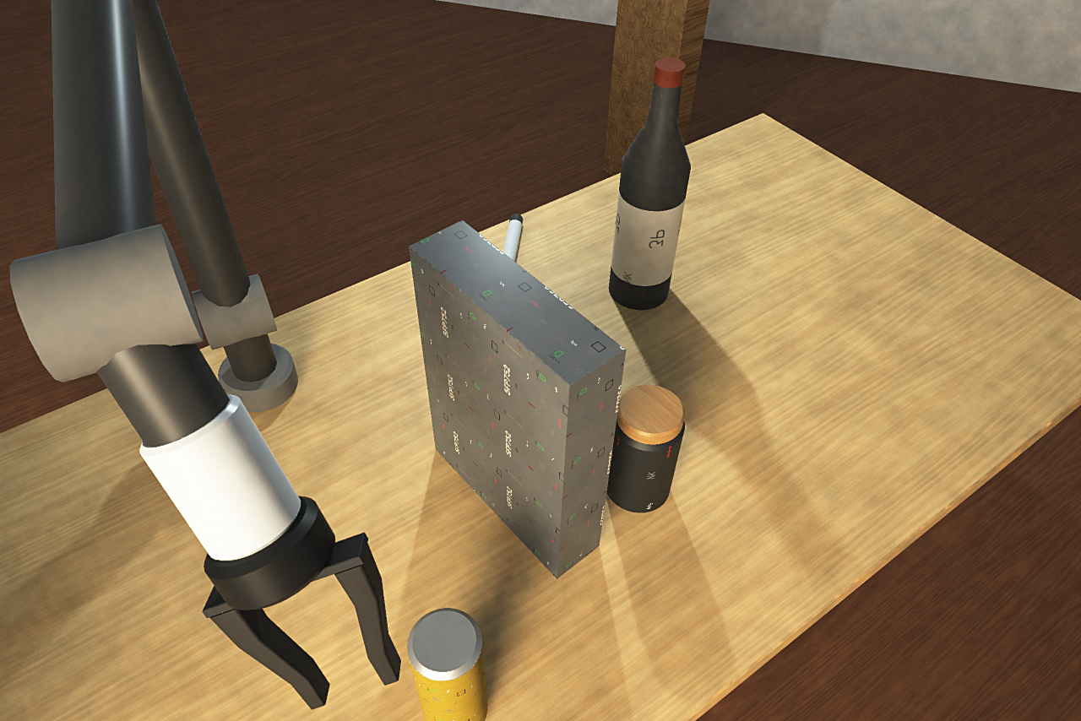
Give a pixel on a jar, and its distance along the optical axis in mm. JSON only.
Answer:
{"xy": [645, 447], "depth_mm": 716}

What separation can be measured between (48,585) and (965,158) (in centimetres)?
249.0

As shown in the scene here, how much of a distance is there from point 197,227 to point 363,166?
1.624 m

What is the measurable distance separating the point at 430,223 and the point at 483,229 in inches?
5.62

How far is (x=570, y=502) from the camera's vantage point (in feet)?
2.175

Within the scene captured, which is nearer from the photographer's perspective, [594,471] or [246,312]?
[594,471]

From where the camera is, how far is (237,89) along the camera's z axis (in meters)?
2.566

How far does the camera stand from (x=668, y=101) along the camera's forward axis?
0.815m

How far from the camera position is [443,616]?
22.80 inches

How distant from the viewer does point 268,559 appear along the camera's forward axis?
0.423 m

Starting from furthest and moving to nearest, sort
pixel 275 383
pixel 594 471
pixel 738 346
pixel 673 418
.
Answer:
pixel 738 346 → pixel 275 383 → pixel 673 418 → pixel 594 471

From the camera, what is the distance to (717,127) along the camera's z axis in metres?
2.461

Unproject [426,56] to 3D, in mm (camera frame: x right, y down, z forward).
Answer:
(-387, -1038, 2741)

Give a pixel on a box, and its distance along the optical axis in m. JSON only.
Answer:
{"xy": [518, 393], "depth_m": 0.616}

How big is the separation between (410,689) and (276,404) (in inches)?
13.80

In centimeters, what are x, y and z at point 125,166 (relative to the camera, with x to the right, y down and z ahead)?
(-21.6, -10.1, 41.9)

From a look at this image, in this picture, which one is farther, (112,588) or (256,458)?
(112,588)

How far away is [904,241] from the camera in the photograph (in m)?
1.098

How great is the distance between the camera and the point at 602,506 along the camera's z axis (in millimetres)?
716
